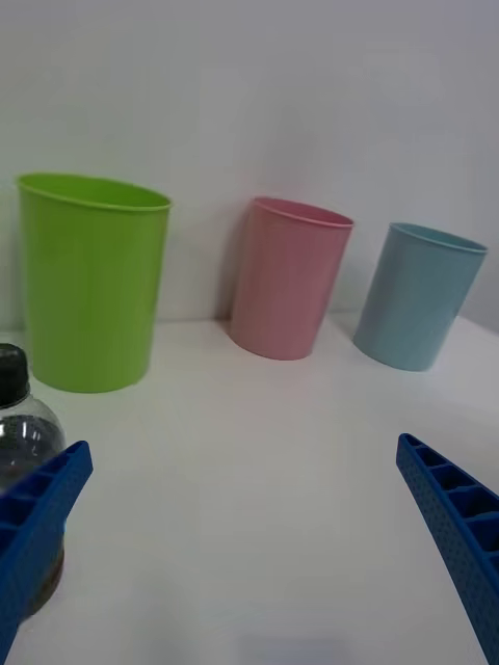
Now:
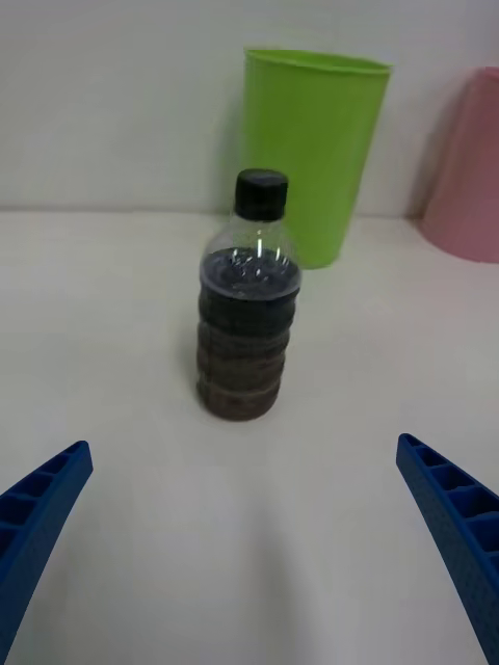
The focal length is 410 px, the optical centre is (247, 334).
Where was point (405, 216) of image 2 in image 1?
[215, 318]
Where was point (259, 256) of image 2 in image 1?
[2, 437]
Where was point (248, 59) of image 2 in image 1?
[20, 190]
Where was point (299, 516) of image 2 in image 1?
out of view
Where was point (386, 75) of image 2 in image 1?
[165, 210]
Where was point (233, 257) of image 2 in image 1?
out of view
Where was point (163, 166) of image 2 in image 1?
out of view
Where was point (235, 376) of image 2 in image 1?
out of view
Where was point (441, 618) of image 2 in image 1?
out of view
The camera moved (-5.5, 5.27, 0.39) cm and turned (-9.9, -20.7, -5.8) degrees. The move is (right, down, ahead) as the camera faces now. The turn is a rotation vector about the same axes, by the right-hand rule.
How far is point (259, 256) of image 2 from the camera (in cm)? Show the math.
Same point in image 1: (2, 437)
Lens distortion: small
Corrected for the turn = (2, 437) rotated by (9.9, 20.7, 5.8) degrees = (172, 341)
Disparity in x = 172 − 259 = -87 px
Pixels from centre = 172 − 247 = -75 px
Depth = (focal length × move right − pixels from centre × move ahead) / disparity = (410 × (-5.5) − (-75) × 0.39) / (-87) = (-2255 − (-29.25)) / (-87) = -2225.75 / (-87) = 25.6 cm
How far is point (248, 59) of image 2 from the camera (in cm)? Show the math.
Same point in image 1: (20, 190)
Lens distortion: small
Corrected for the turn = (20, 190) rotated by (9.9, 20.7, 5.8) degrees = (195, 112)
Disparity in x = 195 − 248 = -53 px
Pixels from centre = 195 − 247 = -52 px
Depth = (focal length × move right − pixels from centre × move ahead) / disparity = (410 × (-5.5) − (-52) × 0.39) / (-53) = (-2255 − (-20.28)) / (-53) = -2234.72 / (-53) = 42.2 cm
